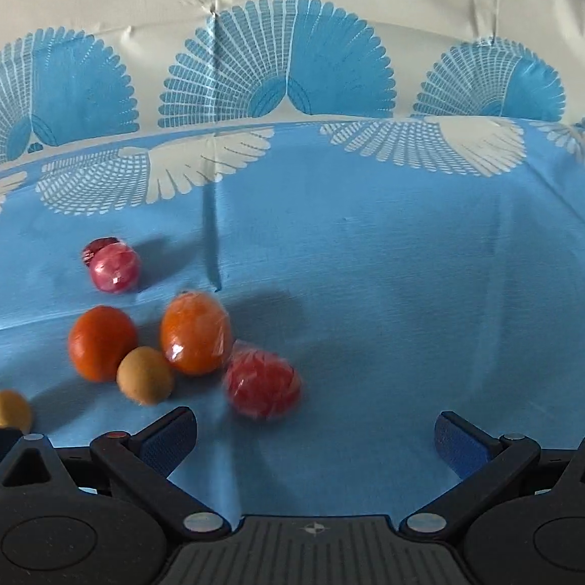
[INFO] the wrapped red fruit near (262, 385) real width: 3.1cm
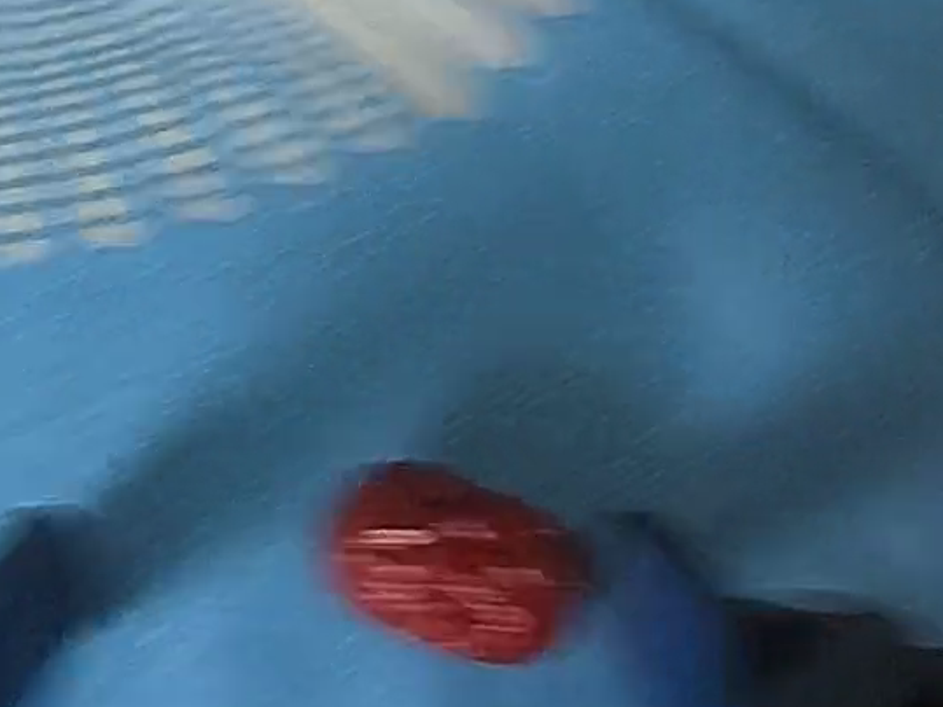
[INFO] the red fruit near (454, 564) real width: 2.0cm
